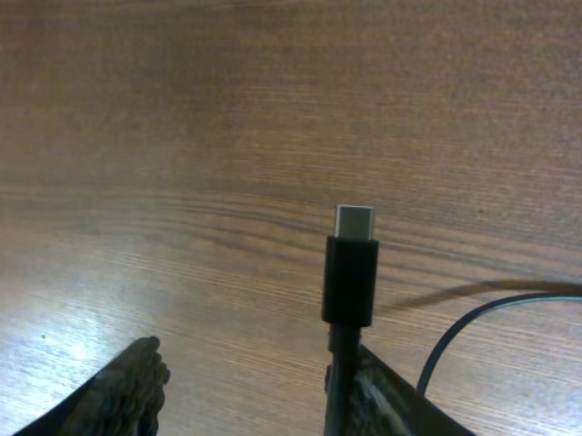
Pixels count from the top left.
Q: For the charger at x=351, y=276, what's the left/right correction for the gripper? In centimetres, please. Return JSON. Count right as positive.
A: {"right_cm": 2.2}
